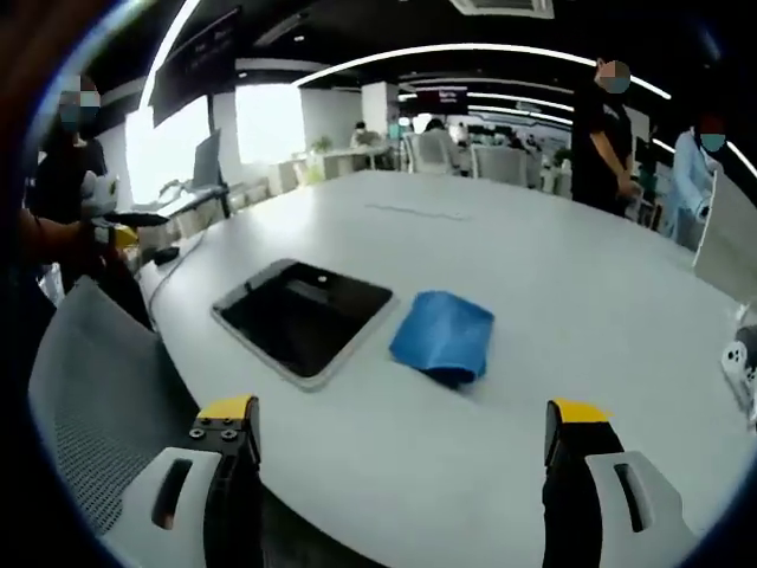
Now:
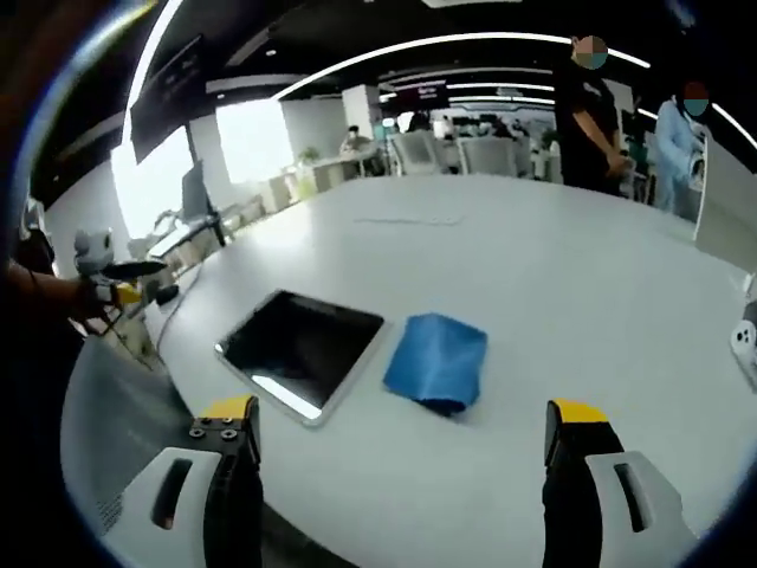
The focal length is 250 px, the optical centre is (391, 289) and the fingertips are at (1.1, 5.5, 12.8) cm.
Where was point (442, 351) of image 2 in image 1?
[450, 325]
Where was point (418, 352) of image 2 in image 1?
[426, 324]
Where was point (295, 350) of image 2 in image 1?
[296, 317]
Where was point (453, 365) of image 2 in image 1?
[462, 338]
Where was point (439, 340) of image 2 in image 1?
[448, 314]
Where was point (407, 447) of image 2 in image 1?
[410, 417]
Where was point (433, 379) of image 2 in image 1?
[441, 350]
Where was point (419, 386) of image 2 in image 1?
[426, 356]
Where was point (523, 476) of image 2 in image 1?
[526, 466]
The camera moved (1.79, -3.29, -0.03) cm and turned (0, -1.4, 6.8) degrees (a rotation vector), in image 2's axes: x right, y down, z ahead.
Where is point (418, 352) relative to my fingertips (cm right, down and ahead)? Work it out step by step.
Same point in image 1: (426, 324)
Lens distortion: small
Corrected for the turn = (426, 324) rotated by (0, 1.4, -6.8) degrees = (436, 319)
Parallax in y = 319 - 352 = -33 px
Pixels from centre = 319 - 289 = 30 px
Depth = (focal length × move down - pixels from centre × move ahead) / parallax = (250 × (-3.29) - 30 × (-0.03)) / (-33) = (-822.5 - (-0.9)) / (-33) = -821.6 / (-33) = 24.9 cm
Right of the camera = (x - centre x) × depth / focal length = (418 - 391) × 24.9 / 250 = 2.7 cm
Down from the camera = (y - centre y) × depth / focal length = (352 - 289) × 24.9 / 250 = 6.3 cm
Offset = (right, down, depth) - fingertips = (2.7, 6.3, 24.9) - (1.1, 5.5, 12.8) = (1.6, 0.8, 12.1) cm
If I closed now, would that point be between the fingertips? no
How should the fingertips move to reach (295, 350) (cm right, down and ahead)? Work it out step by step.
Same point in image 1: (296, 317)
Lens distortion: too large to triangulate
Depth ≈ 28.5 cm
Right of the camera ≈ -11.9 cm
Down from the camera ≈ 7.5 cm
Offset = (right, down, depth) - fingertips = (-11.9, 7.5, 28.5) - (1.1, 5.5, 12.8) = (-13.0, 2.0, 15.7) cm
If I closed now, would that point be between the fingertips? no
